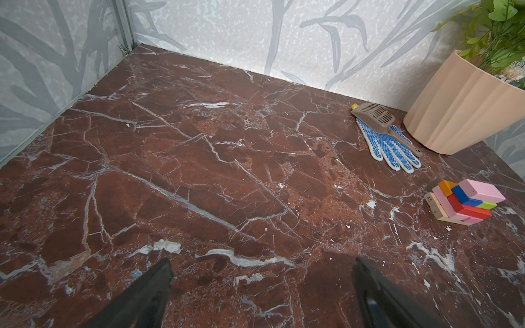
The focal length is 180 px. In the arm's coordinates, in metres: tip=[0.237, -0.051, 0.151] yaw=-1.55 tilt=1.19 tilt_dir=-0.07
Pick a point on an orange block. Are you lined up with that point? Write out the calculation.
Orange block: at (445, 185)
Spot straight below the gripper: (228, 304)
Gap right in the image: about 0.397 m
Gap up in the image: about 0.178 m
Image right, in the arm's axes = (cos(yaw), sin(yaw)) = (cos(-1.55), sin(-1.55)) = (0.021, -1.000)
Image up, in the arm's axes = (-sin(yaw), cos(yaw)) = (1.000, 0.021)
Move = gap right * image right + gap up * image up = 0.397 * (0.021, -1.000) + 0.178 * (1.000, 0.021) = (0.186, -0.393) m
New position = tip + move = (0.237, -0.051) + (0.186, -0.393) = (0.423, -0.444) m
Length of the move = sqrt(0.186^2 + (-0.393)^2) = 0.435 m
Lined up (within 0.02 m)? 0.435 >= 0.02, so no
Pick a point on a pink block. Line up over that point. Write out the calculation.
Pink block: at (454, 215)
Spot straight below the gripper: (228, 304)
Gap right in the image: about 0.396 m
Gap up in the image: about 0.126 m
Image right, in the arm's axes = (cos(yaw), sin(yaw)) = (cos(-1.55), sin(-1.55)) = (0.021, -1.000)
Image up, in the arm's axes = (-sin(yaw), cos(yaw)) = (1.000, 0.021)
Move = gap right * image right + gap up * image up = 0.396 * (0.021, -1.000) + 0.126 * (1.000, 0.021) = (0.134, -0.393) m
New position = tip + move = (0.237, -0.051) + (0.134, -0.393) = (0.371, -0.444) m
Length of the move = sqrt(0.134^2 + (-0.393)^2) = 0.415 m
Lined up already (within 0.02 m)? 0.415 >= 0.02, so no
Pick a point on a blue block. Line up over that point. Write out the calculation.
Blue block: at (465, 201)
Spot straight below the gripper: (228, 304)
Gap right in the image: about 0.393 m
Gap up in the image: about 0.138 m
Image right, in the arm's axes = (cos(yaw), sin(yaw)) = (cos(-1.55), sin(-1.55)) = (0.021, -1.000)
Image up, in the arm's axes = (-sin(yaw), cos(yaw)) = (1.000, 0.021)
Move = gap right * image right + gap up * image up = 0.393 * (0.021, -1.000) + 0.138 * (1.000, 0.021) = (0.146, -0.390) m
New position = tip + move = (0.237, -0.051) + (0.146, -0.390) = (0.383, -0.441) m
Length of the move = sqrt(0.146^2 + (-0.390)^2) = 0.416 m
Lined up already (within 0.02 m)? 0.416 >= 0.02, so no
